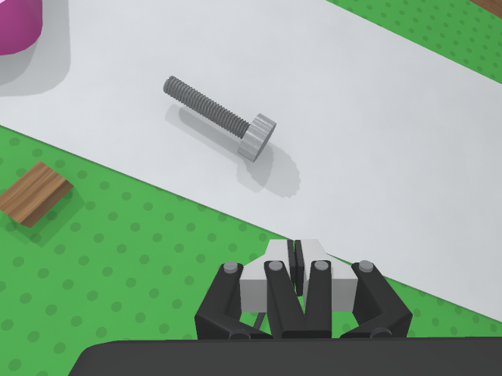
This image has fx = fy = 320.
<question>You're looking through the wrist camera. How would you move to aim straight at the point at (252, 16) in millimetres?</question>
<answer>21 to the left, then 92 up</answer>
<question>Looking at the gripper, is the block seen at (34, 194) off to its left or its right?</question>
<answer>left</answer>
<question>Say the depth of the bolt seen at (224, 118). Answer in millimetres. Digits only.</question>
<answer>194</answer>
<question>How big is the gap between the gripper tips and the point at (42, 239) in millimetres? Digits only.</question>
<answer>142</answer>
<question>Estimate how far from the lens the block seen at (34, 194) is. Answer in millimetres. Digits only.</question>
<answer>169</answer>
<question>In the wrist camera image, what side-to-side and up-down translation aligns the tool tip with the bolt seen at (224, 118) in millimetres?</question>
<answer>37 to the left, then 34 up</answer>
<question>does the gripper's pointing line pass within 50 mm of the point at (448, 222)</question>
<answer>No</answer>
